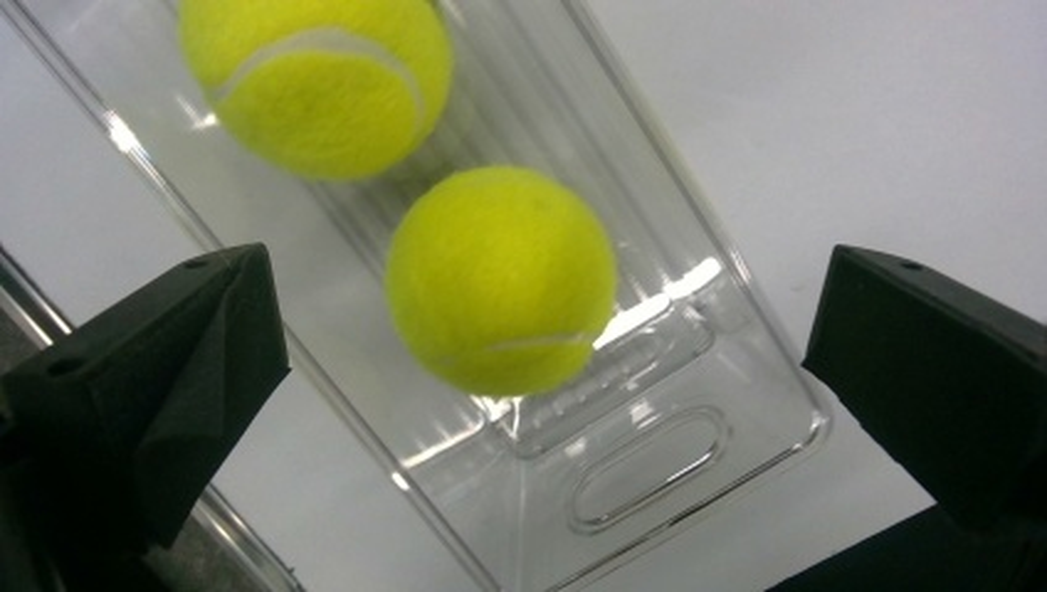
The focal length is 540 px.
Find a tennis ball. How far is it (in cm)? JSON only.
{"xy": [500, 272], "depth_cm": 13.0}
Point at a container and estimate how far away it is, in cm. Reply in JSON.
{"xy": [554, 479], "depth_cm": 21.5}
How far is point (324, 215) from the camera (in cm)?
19.2
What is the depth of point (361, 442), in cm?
21.2
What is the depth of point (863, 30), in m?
0.177
